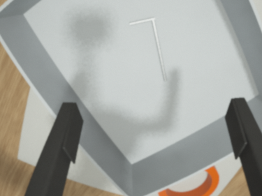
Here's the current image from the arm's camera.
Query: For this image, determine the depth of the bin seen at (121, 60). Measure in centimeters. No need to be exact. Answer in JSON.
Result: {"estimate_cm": 27}
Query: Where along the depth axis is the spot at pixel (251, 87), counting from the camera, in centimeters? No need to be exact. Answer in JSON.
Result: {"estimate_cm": 29}
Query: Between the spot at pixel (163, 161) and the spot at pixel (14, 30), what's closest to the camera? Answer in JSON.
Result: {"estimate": "spot at pixel (14, 30)"}
